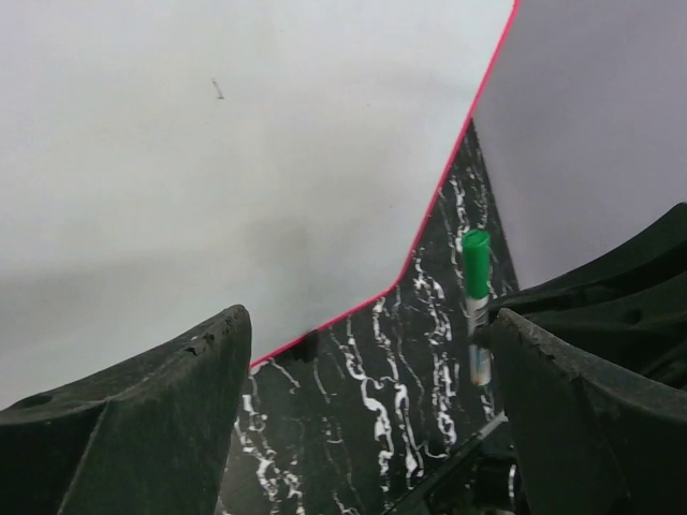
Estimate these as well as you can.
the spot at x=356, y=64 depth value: 24.6 cm
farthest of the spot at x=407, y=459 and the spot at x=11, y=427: The spot at x=407, y=459
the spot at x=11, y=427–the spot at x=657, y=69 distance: 75.0 cm
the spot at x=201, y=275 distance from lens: 26.2 cm
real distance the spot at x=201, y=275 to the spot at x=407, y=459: 35.3 cm
